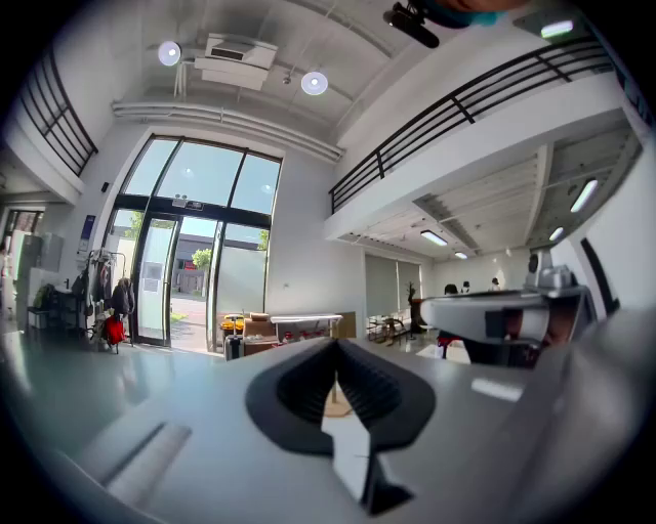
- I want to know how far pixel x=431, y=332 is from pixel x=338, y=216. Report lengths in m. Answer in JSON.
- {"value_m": 4.55}
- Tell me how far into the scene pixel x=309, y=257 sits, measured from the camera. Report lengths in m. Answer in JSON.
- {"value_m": 3.18}
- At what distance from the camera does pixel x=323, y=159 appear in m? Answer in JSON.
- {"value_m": 3.73}
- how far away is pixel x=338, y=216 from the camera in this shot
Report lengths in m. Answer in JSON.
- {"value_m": 2.99}
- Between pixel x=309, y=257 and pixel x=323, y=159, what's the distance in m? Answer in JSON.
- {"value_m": 2.76}
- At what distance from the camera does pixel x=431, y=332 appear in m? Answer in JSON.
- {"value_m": 4.21}
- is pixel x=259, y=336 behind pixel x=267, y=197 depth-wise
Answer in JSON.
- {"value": false}
